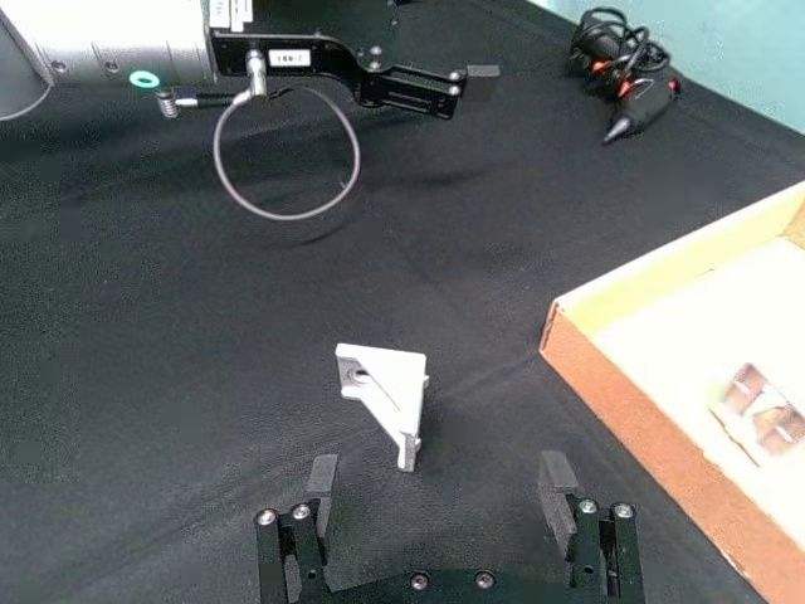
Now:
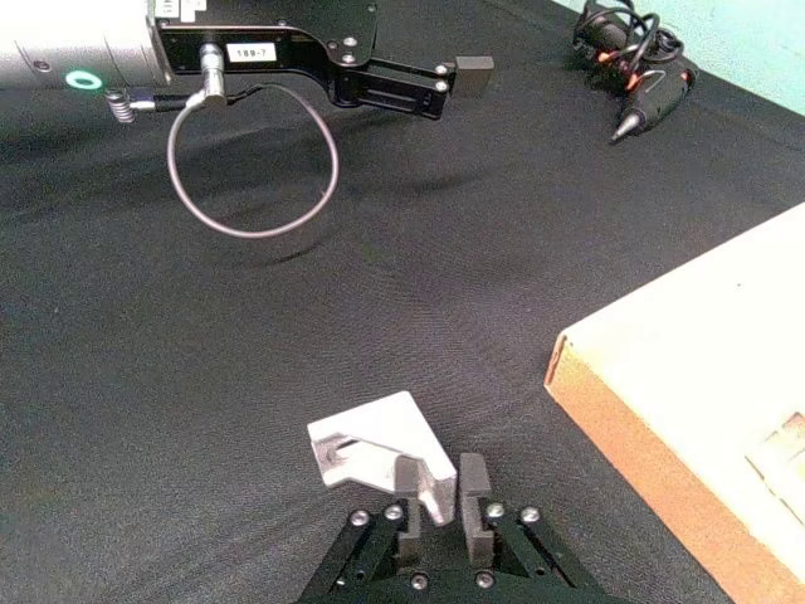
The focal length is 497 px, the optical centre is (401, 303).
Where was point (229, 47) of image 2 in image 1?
[270, 53]
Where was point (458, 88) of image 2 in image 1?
[468, 93]
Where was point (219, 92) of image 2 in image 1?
[262, 92]
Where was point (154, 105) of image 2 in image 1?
[196, 102]
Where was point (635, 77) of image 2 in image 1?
[627, 85]
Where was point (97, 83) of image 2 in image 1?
[155, 82]
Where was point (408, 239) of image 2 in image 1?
[419, 226]
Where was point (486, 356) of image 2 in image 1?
[488, 326]
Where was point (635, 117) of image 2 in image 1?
[626, 121]
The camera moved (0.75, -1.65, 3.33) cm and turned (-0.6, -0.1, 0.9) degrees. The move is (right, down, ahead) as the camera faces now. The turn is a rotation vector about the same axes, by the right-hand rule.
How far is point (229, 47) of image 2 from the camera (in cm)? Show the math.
Same point in image 1: (270, 53)
Lens distortion: small
With the camera's turn undone = (270, 53) rotated by (0.6, 0.1, -0.9) degrees = (266, 49)
Shift in x = 266 - 229 = 37 px
Pixels from centre = 266 - 401 = -135 px
Depth = (focal length * move right - pixels from centre * move ahead) / shift = (497 * 0.75 - (-135) * 3.33) / 37 = (372.75 - (-449.55)) / 37 = 822.3 / 37 = 22.2 cm
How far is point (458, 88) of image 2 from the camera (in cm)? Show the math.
Same point in image 1: (468, 93)
Lens distortion: small
With the camera's turn undone = (468, 93) rotated by (0.6, 0.1, -0.9) degrees = (466, 86)
Shift in x = 466 - 458 = 8 px, too small to triangulate
Depth: about 23.5 cm
